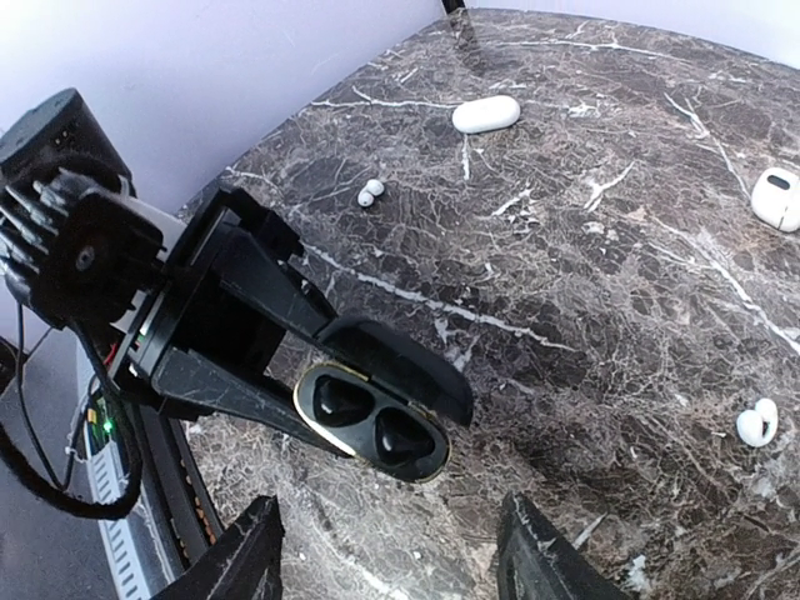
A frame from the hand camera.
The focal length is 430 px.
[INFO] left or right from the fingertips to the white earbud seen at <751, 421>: right
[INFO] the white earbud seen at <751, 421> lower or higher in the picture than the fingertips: higher
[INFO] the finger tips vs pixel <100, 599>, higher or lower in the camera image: higher
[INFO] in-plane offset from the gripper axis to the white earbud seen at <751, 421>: 18 centimeters right, then 4 centimeters down
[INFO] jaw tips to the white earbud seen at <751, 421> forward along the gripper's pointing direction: 5 centimeters
